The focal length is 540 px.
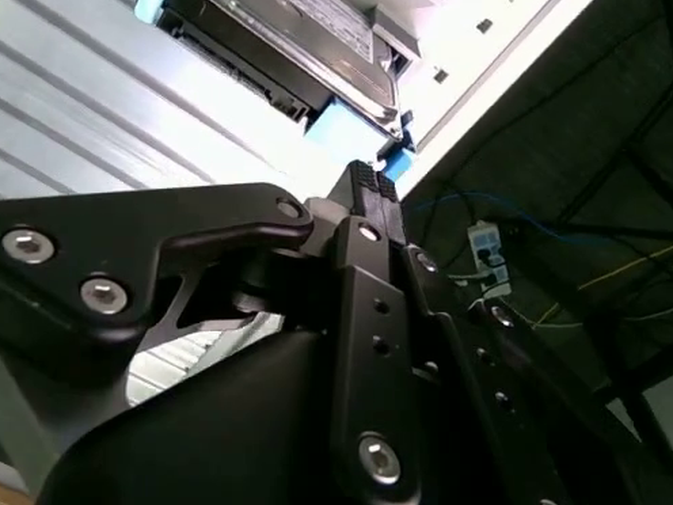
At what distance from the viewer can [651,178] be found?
1.135m

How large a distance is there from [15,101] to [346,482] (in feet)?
1.323

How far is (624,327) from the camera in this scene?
1.527 metres

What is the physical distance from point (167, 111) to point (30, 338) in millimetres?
328

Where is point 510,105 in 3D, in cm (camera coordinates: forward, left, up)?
(119.1, -39.0, 33.0)

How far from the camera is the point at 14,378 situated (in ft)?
0.223

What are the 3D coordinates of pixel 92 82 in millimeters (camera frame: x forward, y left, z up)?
(357, 166, 116)

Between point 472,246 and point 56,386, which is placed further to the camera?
point 472,246

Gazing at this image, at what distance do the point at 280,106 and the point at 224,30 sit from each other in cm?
3.3

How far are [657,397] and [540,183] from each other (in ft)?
1.987

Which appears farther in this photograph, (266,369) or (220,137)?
(220,137)

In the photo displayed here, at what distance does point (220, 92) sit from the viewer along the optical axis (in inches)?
14.11

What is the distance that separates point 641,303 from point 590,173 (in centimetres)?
44.8

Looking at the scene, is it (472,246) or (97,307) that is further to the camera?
(472,246)

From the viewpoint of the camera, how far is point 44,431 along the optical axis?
0.213ft

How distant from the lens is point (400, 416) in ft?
0.242

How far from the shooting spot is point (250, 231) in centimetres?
10.2

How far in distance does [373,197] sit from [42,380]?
98 millimetres

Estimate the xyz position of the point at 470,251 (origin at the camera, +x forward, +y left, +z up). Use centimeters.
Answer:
(142.4, -35.3, 0.3)

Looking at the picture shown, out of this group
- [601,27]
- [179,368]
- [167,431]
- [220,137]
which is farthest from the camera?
[601,27]

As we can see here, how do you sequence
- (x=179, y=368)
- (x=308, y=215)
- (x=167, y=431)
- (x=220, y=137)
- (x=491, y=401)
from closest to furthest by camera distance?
(x=167, y=431) → (x=491, y=401) → (x=308, y=215) → (x=220, y=137) → (x=179, y=368)

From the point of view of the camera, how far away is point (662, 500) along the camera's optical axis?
88mm

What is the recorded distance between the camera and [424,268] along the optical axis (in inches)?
4.93
